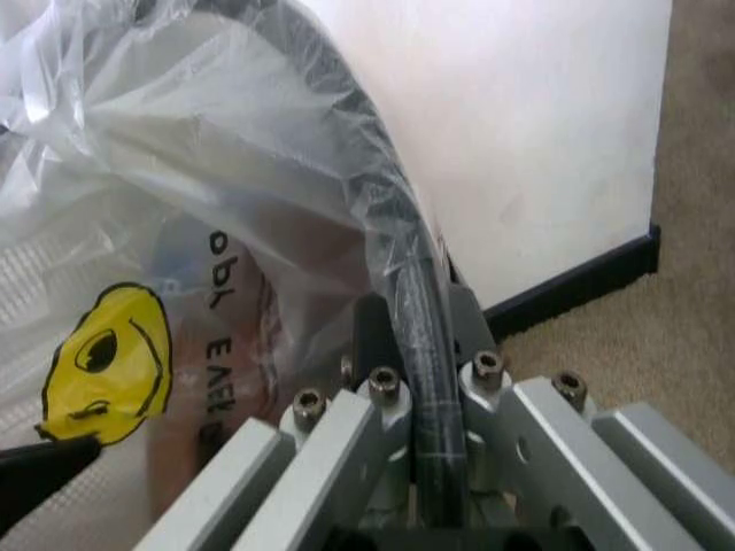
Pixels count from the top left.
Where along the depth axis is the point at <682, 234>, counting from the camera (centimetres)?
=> It's about 52 centimetres away.
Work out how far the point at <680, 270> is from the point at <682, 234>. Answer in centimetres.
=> Roughly 6 centimetres.
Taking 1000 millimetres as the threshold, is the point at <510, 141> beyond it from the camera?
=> No.
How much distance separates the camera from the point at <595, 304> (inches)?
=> Maybe 20 inches.
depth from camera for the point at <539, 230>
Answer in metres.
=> It's roughly 0.46 metres from the lens.
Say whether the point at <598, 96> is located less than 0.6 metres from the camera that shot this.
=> Yes.
